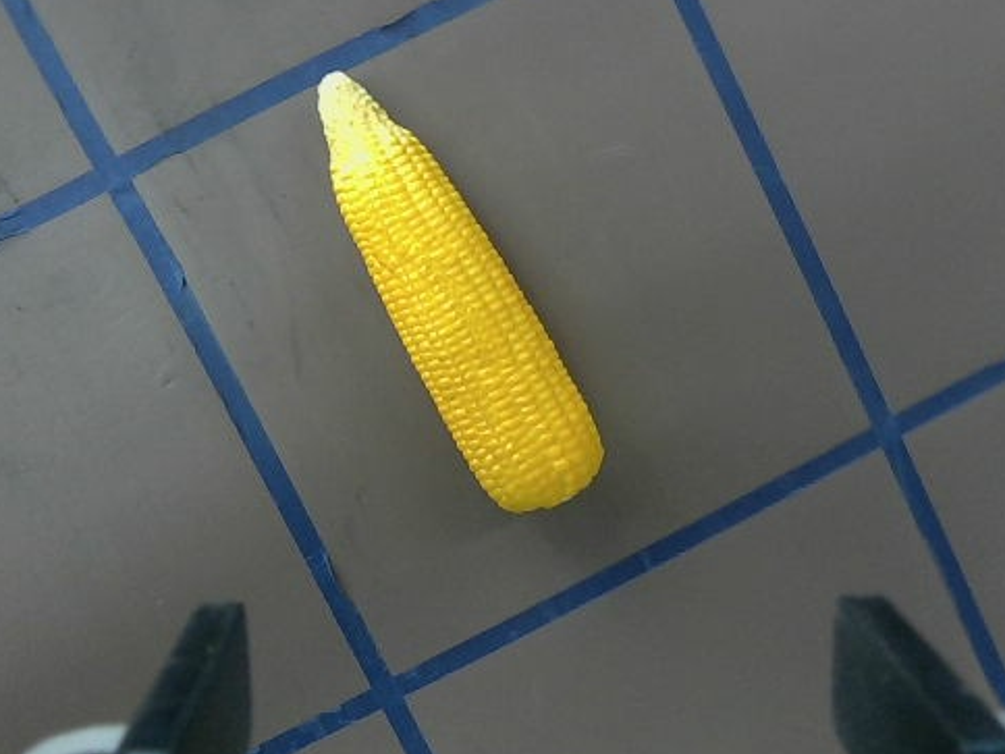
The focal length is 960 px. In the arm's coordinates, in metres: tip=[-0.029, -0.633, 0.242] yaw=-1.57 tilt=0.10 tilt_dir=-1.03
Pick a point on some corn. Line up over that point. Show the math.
Corn: at (509, 404)
Where the gripper would land: (445, 404)
Gap right in the picture ~ 0.023 m
Gap up in the picture ~ 0.002 m
Picture right, in the arm's axes = (cos(yaw), sin(yaw)) = (cos(-1.57), sin(-1.57)) = (0.001, -1.000)
Picture up, in the arm's axes = (-sin(yaw), cos(yaw)) = (1.000, 0.001)
Move = gap right * picture right + gap up * picture up = 0.023 * (0.001, -1.000) + 0.002 * (1.000, 0.001) = (0.002, -0.023) m
New position = tip + move = (-0.029, -0.633) + (0.002, -0.023) = (-0.027, -0.656) m
Distance to move = sqrt(0.002**2 + (-0.023)**2) = 0.023 m
Lined up before the move (within 0.02 m)? 0.023 >= 0.02, so no
